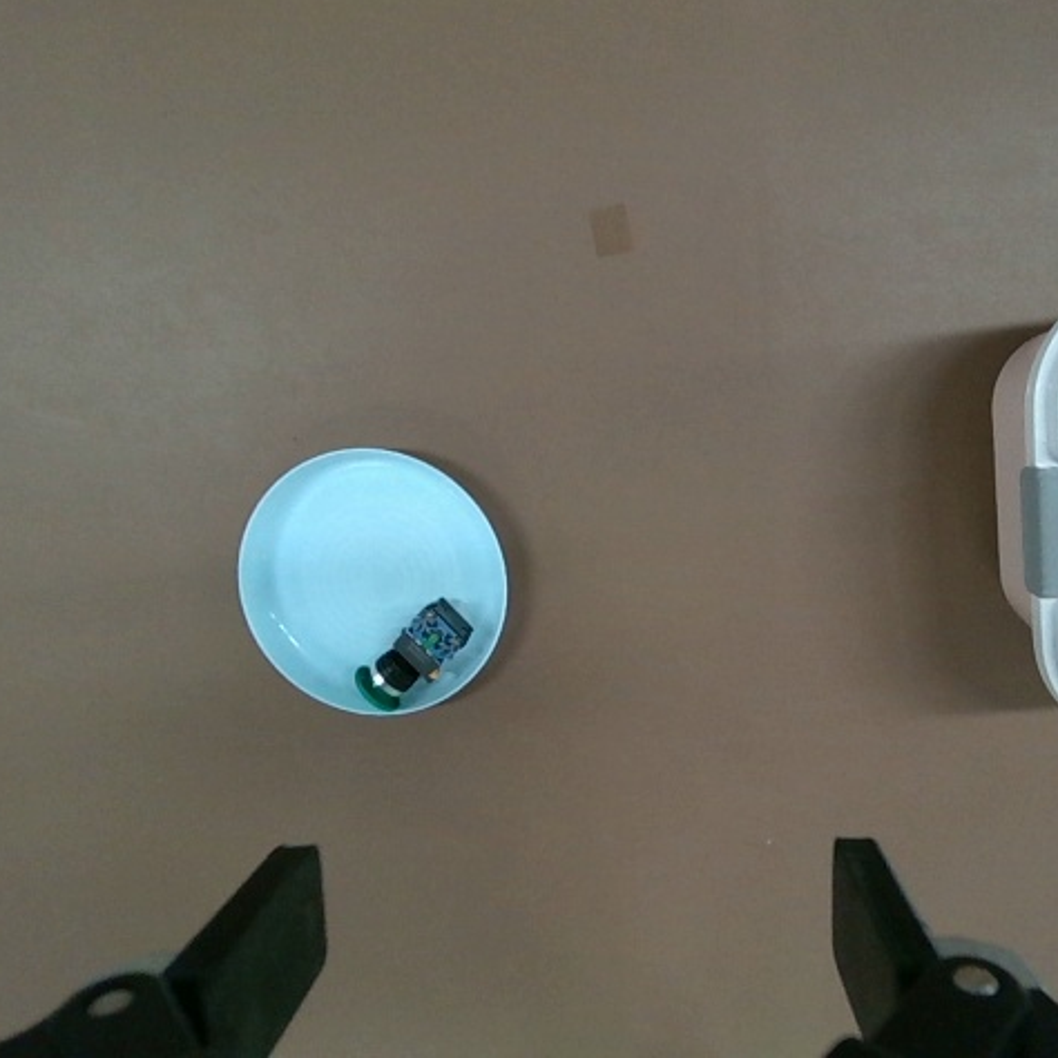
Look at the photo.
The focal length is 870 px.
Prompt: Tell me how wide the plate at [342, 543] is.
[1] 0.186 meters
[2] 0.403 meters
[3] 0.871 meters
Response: [1]

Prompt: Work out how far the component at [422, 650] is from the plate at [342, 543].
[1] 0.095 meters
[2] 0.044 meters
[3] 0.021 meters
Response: [1]

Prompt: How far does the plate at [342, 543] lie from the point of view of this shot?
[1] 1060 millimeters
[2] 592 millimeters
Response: [2]

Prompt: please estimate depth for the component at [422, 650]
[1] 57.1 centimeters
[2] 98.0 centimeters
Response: [1]

